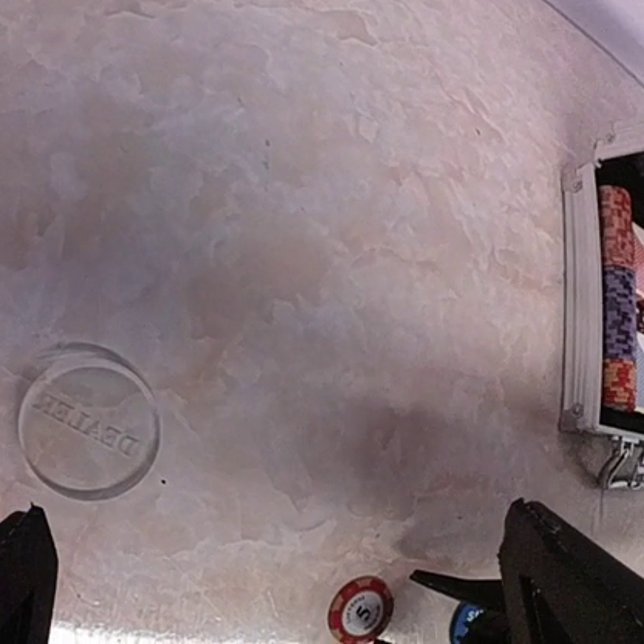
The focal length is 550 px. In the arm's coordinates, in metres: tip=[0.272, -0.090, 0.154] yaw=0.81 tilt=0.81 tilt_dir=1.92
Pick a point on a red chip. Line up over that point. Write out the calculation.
Red chip: at (362, 609)
Going straight down, the gripper lands at: (134, 471)
Offset right in the image ~ 0.118 m
Offset up in the image ~ -0.085 m
Image right, in the arm's axes = (cos(yaw), sin(yaw)) = (cos(0.81), sin(0.81)) = (0.689, 0.724)
Image up, in the arm's axes = (-sin(yaw), cos(yaw)) = (-0.724, 0.689)
Move = offset right * image right + offset up * image up = 0.118 * (0.689, 0.724) + (-0.085) * (-0.724, 0.689) = (0.143, 0.027) m
New position = tip + move = (0.272, -0.090) + (0.143, 0.027) = (0.415, -0.063) m
Length of the move = sqrt(0.143**2 + 0.027**2) = 0.146 m
Already lined up (within 0.02 m)? 0.146 >= 0.02, so no
